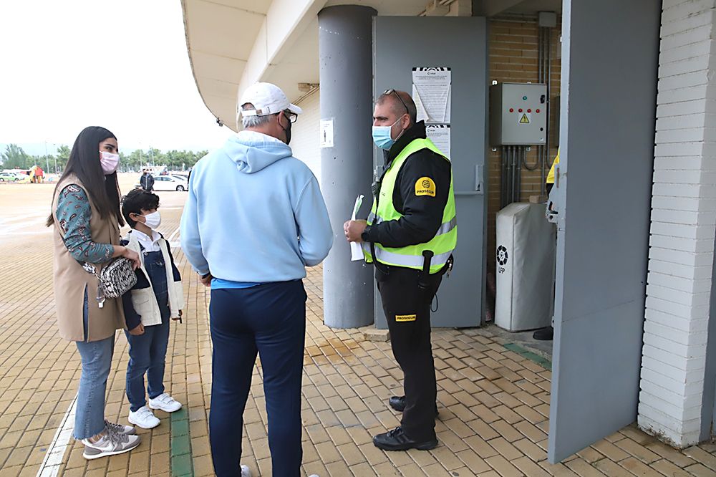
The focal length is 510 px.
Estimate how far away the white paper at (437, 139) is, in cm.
466.8
